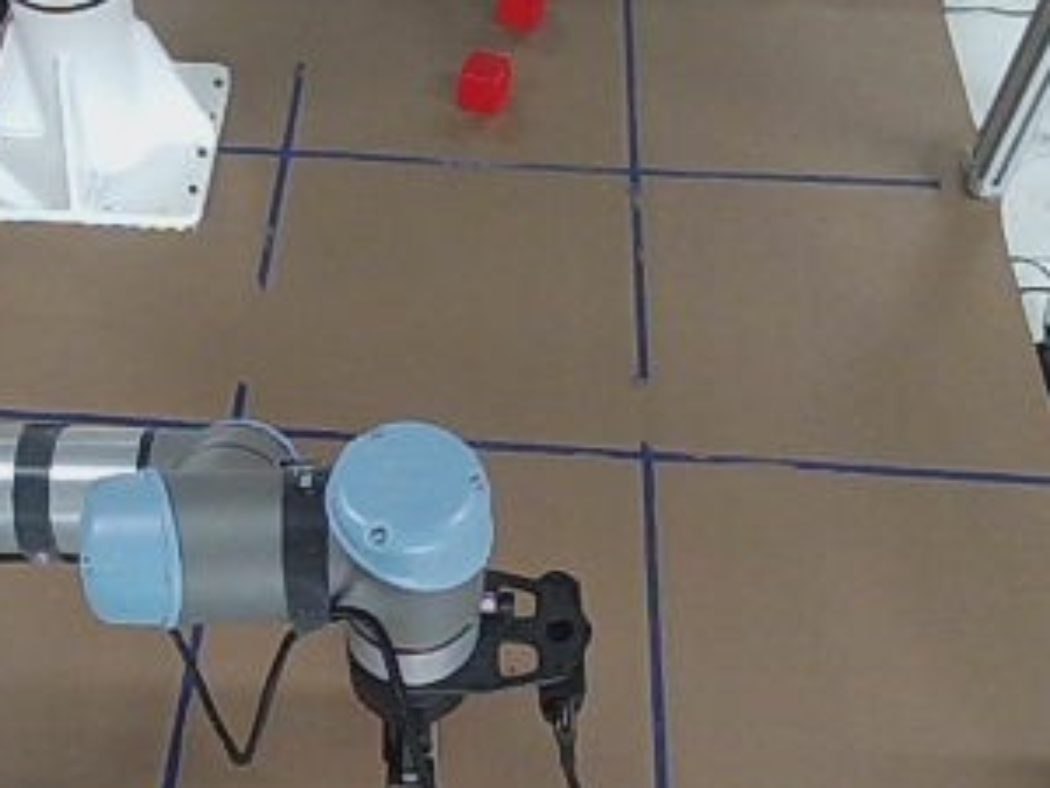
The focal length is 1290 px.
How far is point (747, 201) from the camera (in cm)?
144.4
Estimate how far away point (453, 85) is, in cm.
154.9
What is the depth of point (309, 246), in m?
1.399
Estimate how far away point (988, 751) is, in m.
1.064
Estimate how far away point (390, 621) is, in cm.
63.0
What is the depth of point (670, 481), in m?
1.224
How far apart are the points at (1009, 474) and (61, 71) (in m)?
1.021
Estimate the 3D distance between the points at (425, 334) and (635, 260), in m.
0.253
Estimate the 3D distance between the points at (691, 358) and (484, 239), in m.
0.263
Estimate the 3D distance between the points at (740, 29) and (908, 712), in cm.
93.4
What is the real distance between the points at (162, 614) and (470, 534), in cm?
15.3
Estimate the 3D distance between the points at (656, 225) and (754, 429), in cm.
28.7
